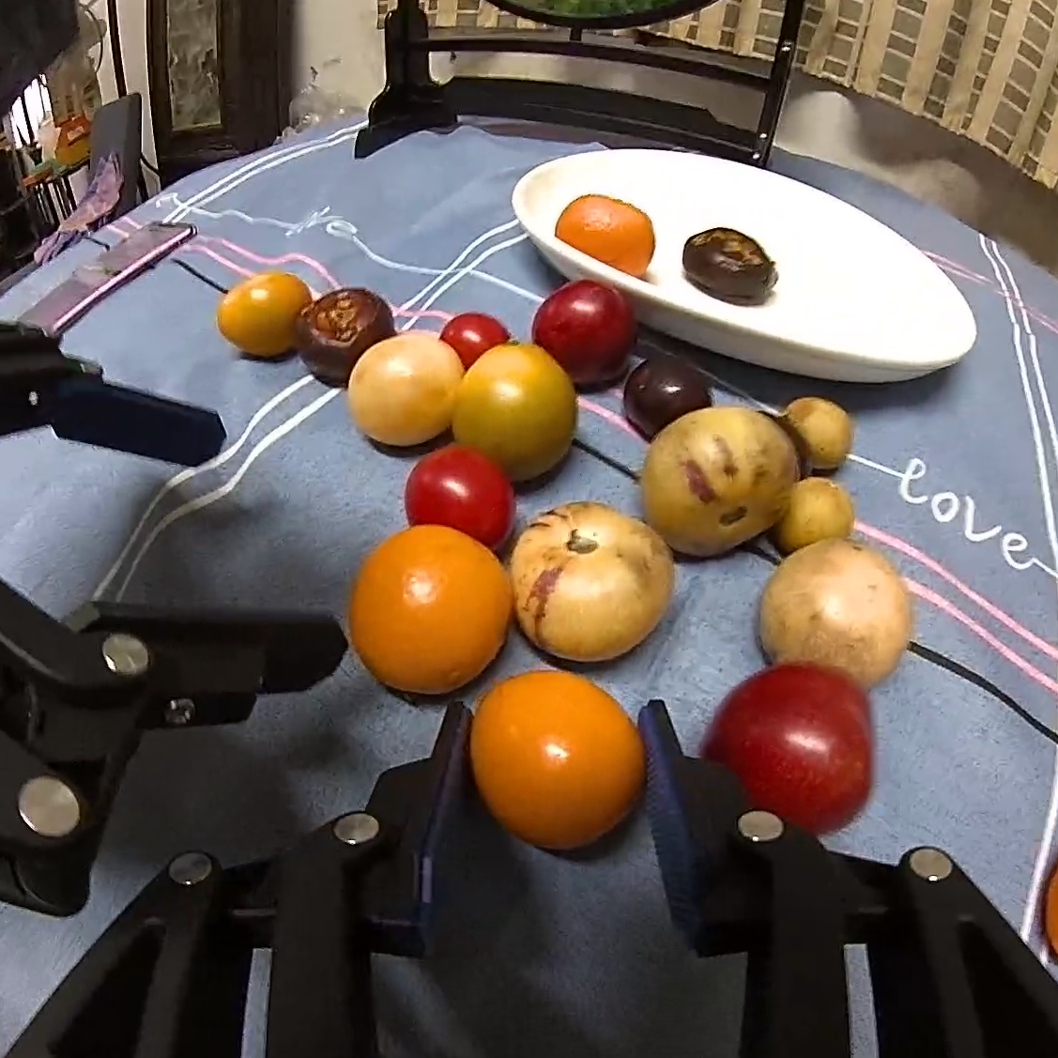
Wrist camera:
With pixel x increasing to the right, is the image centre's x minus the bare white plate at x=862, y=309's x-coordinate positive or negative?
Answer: negative
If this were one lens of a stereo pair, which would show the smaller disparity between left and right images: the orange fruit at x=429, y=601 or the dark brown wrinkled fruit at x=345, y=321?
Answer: the dark brown wrinkled fruit
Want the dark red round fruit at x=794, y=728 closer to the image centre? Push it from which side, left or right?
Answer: right
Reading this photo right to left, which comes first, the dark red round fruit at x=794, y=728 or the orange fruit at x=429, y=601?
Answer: the dark red round fruit
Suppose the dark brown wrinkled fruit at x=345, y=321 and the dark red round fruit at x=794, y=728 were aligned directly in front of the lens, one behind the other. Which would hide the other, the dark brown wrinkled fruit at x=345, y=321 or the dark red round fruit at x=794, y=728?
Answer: the dark red round fruit
